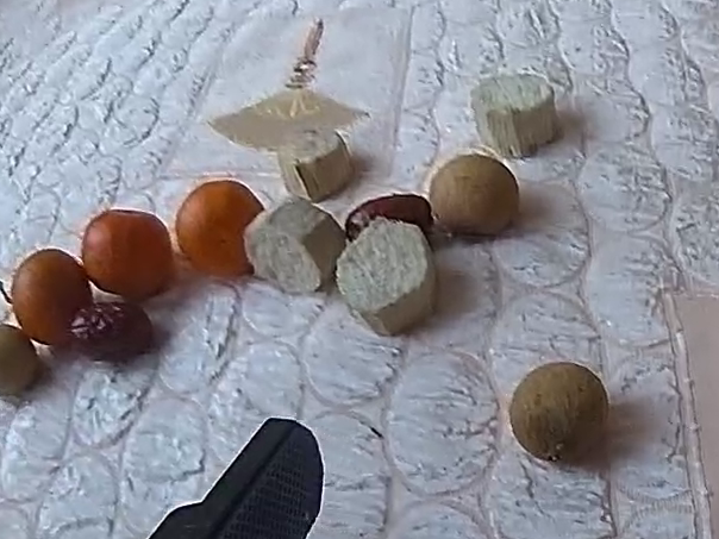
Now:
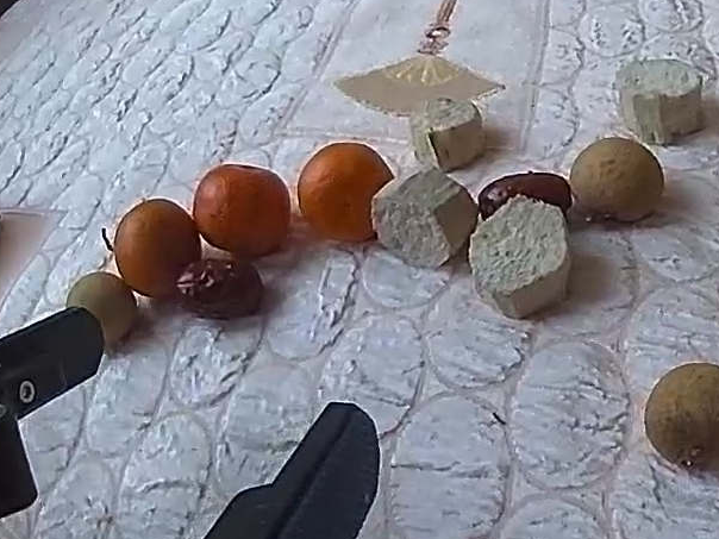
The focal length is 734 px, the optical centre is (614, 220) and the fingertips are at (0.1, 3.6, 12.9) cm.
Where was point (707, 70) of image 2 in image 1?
[562, 82]
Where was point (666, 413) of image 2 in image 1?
[527, 412]
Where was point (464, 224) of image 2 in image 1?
[331, 249]
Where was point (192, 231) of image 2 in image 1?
[81, 278]
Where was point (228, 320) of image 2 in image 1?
[122, 361]
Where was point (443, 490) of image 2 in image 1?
[330, 504]
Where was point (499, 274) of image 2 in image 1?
[366, 294]
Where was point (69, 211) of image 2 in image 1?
out of view
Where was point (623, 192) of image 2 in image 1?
[479, 205]
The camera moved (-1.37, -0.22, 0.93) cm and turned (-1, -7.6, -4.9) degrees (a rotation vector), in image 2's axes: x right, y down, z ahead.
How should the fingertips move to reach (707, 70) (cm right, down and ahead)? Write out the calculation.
In image 1: (562, 82)
Lens distortion: small
With the camera's turn undone = (562, 82) rotated by (1, 7.6, 4.9) degrees = (672, 69)
Shift in x = 672 − 707 = -35 px
Pixels from centre = 672 − 614 = 58 px
Depth = (focal length × move right − pixels from centre × move ahead) / shift = (734 × (-1.37) − 58 × 0.93) / (-35) = (-1005.58 − 53.94) / (-35) = -1059.52 / (-35) = 30.3 cm
Right of the camera = (x − centre x) × depth / focal length = (707 − 614) × 30.3 / 734 = 3.8 cm
Down from the camera = (y − centre y) × depth / focal length = (70 − 220) × 30.3 / 734 = -6.2 cm
From the fingertips = (right, down, depth) − fingertips = (3.8, -6.2, 30.3) − (0.1, 3.6, 12.9) = (3.7, -9.8, 17.4) cm
Between the fingers? no
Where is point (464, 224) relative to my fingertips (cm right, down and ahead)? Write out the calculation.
In image 1: (331, 249)
Lens distortion: too large to triangulate
Estimated depth ≈ 22.2 cm
Right of the camera = (x − centre x) × depth / focal length = (464 − 614) × 22.2 / 734 = -4.5 cm
Down from the camera = (y − centre y) × depth / focal length = (224 − 220) × 22.2 / 734 = 0.1 cm
From the fingertips = (right, down, depth) − fingertips = (-4.5, 0.1, 22.2) − (0.1, 3.6, 12.9) = (-4.6, -3.5, 9.3) cm
Between the fingers? no
